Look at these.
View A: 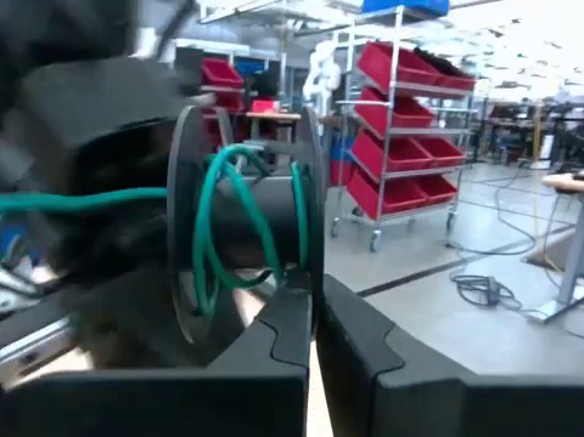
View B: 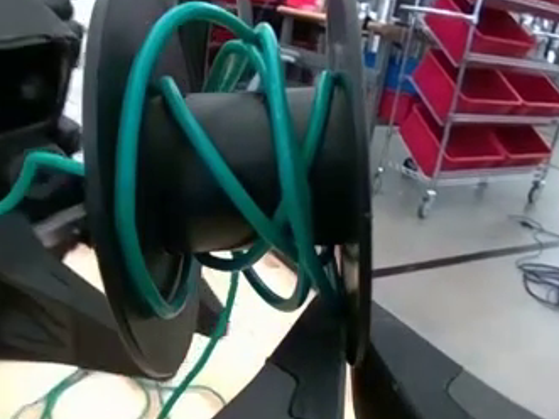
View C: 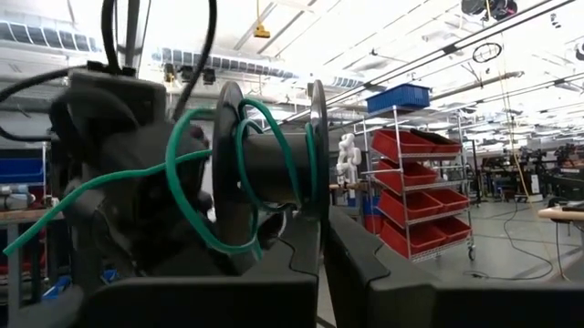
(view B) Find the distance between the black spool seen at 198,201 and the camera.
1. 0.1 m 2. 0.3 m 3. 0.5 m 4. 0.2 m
1.
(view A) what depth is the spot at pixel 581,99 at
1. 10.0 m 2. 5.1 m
2.
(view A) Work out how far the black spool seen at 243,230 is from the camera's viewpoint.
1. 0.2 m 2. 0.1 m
2.
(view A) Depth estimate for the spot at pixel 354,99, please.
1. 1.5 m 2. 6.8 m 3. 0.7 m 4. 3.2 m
4.
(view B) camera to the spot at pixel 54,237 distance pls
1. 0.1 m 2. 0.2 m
2.
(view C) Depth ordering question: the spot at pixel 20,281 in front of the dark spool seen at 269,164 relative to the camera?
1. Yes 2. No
2.
